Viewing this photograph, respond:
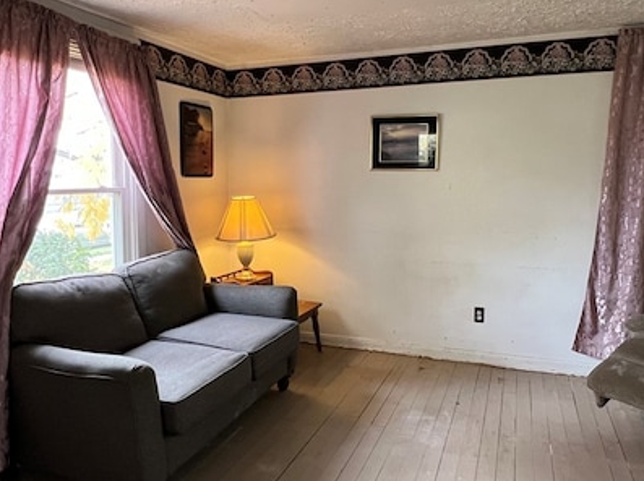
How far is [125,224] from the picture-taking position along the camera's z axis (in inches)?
123

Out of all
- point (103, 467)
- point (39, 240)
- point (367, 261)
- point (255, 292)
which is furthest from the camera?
point (367, 261)

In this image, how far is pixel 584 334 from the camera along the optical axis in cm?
314

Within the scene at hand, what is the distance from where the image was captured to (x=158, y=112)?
10.1ft

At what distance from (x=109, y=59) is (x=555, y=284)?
3097 mm

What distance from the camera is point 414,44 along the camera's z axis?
3415 mm

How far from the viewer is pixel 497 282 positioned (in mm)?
3438

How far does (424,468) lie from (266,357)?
0.96 metres

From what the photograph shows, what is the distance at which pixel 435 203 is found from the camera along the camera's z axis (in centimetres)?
355

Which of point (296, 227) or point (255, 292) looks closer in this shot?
point (255, 292)

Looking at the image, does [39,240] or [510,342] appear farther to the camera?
[510,342]

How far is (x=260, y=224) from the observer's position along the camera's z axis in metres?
3.58

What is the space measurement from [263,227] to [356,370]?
1212 mm

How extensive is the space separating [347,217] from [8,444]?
251 centimetres

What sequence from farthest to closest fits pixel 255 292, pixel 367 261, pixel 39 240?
pixel 367 261, pixel 255 292, pixel 39 240

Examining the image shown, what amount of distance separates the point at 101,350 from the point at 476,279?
244 centimetres

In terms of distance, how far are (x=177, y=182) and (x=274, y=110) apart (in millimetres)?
1028

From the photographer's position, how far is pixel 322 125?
381 cm

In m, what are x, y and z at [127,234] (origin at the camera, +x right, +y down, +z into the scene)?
(-1.22, -0.04, 3.13)

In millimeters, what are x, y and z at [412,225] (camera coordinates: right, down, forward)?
(677, -110, 3629)

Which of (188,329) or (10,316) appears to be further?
(188,329)

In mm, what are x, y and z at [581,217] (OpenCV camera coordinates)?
(1703, -150, 3176)

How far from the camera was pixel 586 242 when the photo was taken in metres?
3.18
